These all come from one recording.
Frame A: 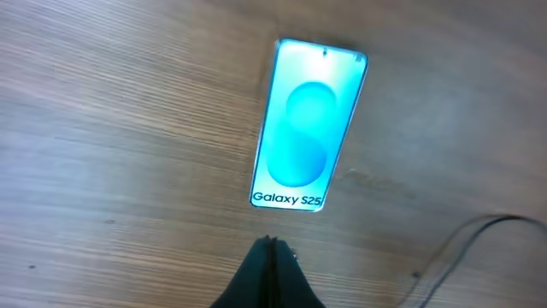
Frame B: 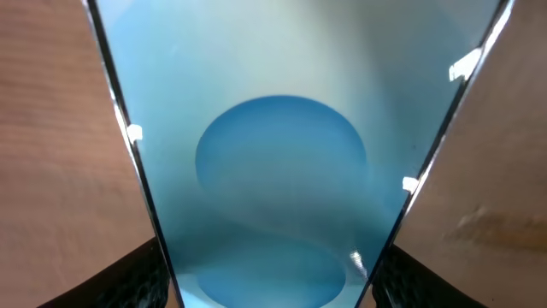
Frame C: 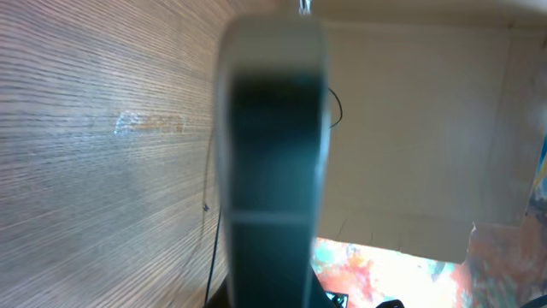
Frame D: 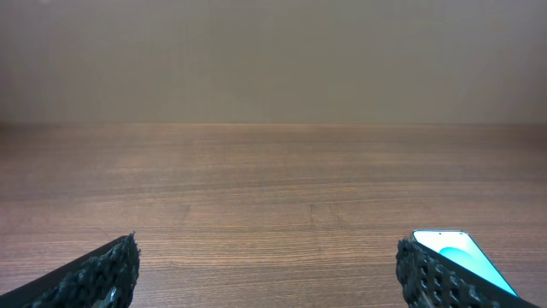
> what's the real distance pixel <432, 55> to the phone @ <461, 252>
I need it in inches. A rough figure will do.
17 inches.
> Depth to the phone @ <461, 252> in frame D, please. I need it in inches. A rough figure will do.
12 inches.
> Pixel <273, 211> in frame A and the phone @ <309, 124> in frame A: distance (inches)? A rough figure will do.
4 inches.
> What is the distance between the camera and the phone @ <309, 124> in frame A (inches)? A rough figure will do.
9 inches.
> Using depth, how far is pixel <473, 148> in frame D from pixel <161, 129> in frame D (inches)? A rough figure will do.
25 inches.
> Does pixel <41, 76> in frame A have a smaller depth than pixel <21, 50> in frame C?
No.
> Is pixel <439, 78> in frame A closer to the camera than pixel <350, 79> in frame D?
Yes.
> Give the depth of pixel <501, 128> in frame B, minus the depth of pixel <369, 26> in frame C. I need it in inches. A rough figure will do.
-32 inches.
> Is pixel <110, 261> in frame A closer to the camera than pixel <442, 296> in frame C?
Yes.
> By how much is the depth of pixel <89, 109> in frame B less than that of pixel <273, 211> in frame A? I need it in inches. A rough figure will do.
8 inches.
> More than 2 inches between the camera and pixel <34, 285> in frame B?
Yes.
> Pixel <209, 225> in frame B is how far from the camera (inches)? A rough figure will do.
3 inches.
